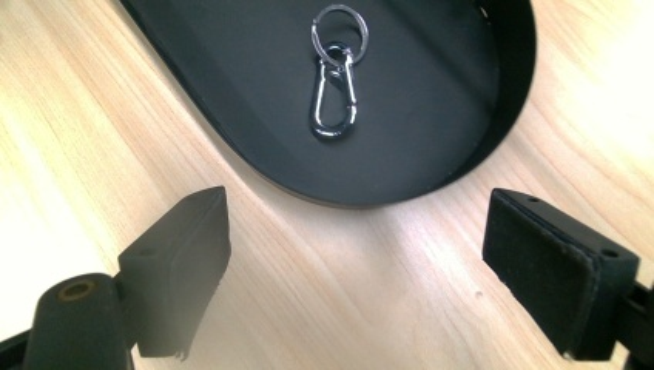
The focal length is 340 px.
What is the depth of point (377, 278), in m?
0.158
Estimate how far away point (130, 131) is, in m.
0.166
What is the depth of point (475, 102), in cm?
17.1
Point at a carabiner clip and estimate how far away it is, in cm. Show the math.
Location: (341, 73)
Edges: (333, 43), (333, 137)
Size in pixels = 137 - 43 = 94 px
Actual size ≈ 5.1 cm
Distance = focal length · actual size / size in pixels = 340 · 5.1 / 94 = 18.4 cm
